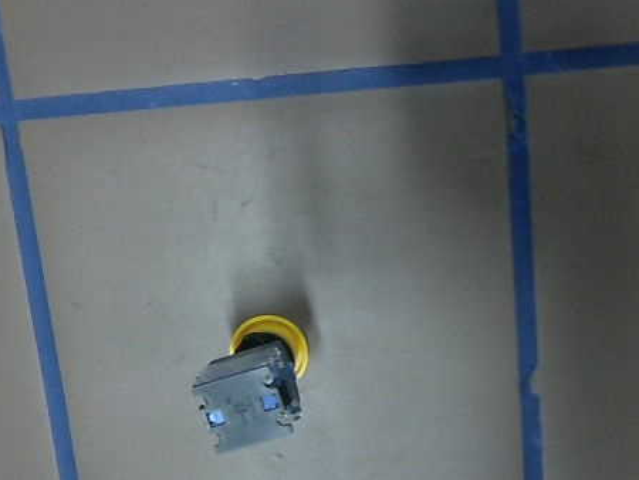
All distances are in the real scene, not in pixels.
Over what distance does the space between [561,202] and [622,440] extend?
0.399 ft

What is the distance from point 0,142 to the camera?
12.27 inches

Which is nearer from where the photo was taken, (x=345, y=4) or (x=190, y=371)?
(x=345, y=4)

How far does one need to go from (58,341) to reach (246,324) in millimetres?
94

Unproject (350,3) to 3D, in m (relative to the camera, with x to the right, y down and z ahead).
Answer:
(0.014, -0.104, 0.293)

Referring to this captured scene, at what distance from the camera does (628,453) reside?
313 millimetres

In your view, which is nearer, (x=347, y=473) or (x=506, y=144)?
(x=506, y=144)

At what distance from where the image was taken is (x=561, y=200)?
29.9cm

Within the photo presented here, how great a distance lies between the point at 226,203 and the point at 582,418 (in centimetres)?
20.0

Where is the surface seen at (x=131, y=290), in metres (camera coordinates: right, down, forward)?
(-0.090, 0.024, 0.317)

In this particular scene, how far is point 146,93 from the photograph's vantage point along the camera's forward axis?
30.4cm

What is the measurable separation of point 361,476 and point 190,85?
0.205 m

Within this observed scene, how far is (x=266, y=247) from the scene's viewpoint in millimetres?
310

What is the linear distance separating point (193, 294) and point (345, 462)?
0.367ft

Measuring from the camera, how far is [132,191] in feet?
1.019

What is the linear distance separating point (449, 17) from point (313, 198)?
100 millimetres

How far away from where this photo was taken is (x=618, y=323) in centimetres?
30.5

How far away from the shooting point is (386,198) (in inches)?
11.96

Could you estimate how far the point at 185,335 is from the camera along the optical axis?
0.319 metres

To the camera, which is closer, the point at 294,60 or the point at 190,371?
the point at 294,60

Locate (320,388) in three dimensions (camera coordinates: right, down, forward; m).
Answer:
(0.000, 0.073, 0.318)
